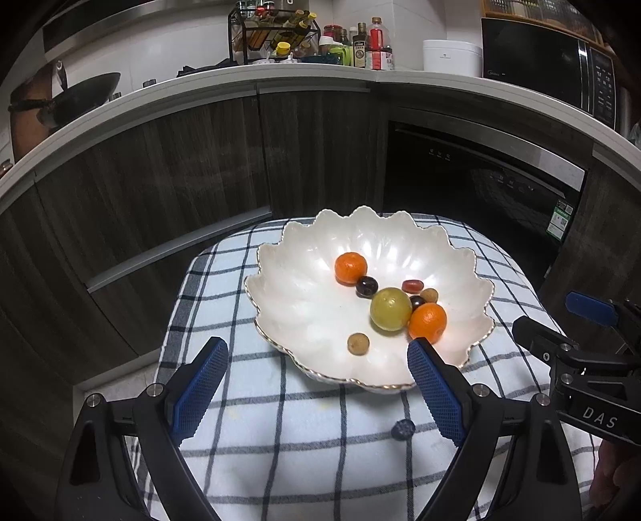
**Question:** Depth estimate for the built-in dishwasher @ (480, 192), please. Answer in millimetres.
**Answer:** Roughly 493 mm

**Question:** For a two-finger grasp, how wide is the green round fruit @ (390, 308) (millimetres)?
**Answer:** Roughly 45 mm

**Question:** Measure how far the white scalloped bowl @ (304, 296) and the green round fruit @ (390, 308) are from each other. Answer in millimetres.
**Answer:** Roughly 117 mm

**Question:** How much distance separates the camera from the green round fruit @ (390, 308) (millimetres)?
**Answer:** Roughly 245 mm

